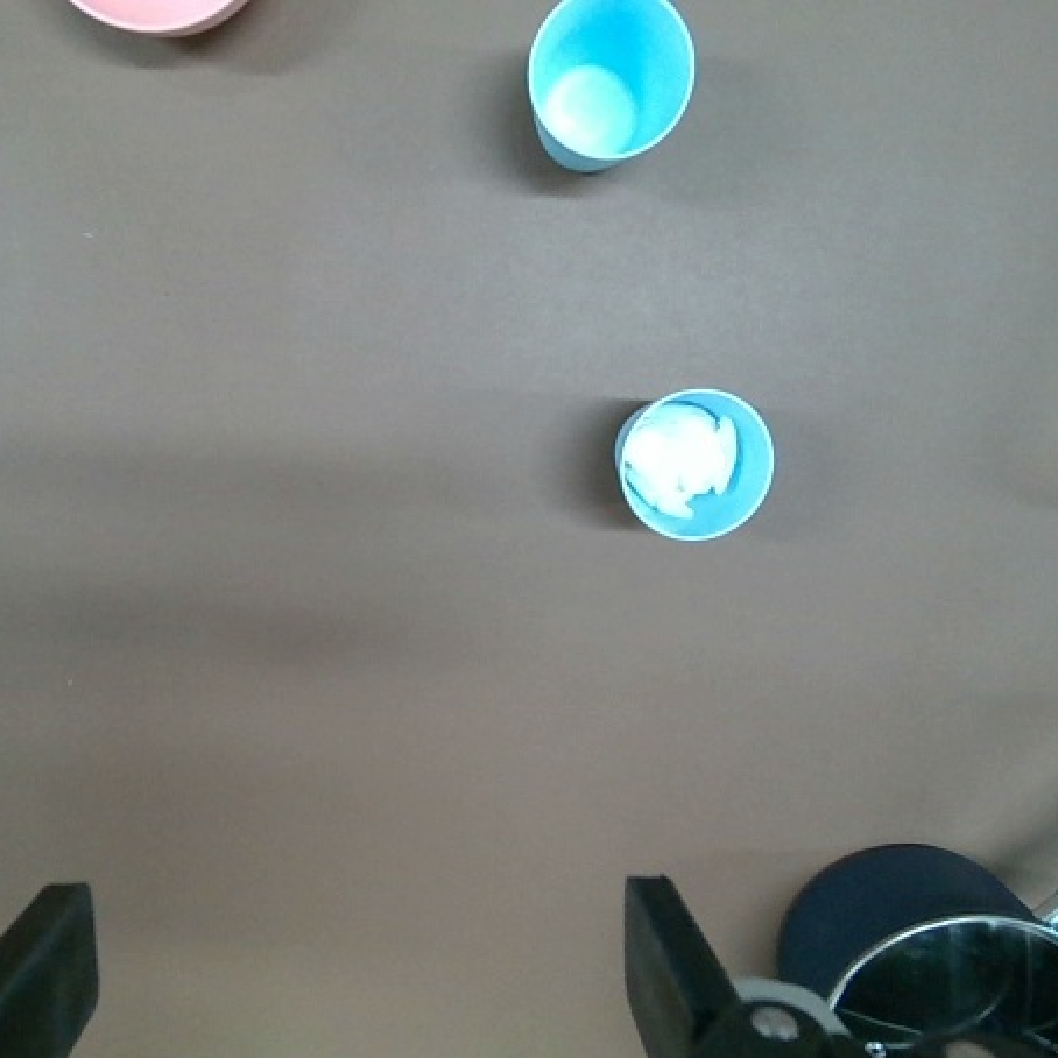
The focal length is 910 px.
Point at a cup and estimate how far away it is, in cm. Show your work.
Pixel: (611, 71)
Edges: (530, 86), (693, 86)
Apparent size = 693 − 530 = 163 px
Real size ≈ 8.5 cm
Depth = focal length × real size ÷ apparent size = 910 × 8.5 ÷ 163 = 47.5 cm
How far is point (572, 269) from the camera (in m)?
0.51
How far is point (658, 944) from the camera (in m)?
0.13
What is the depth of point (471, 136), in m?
0.50
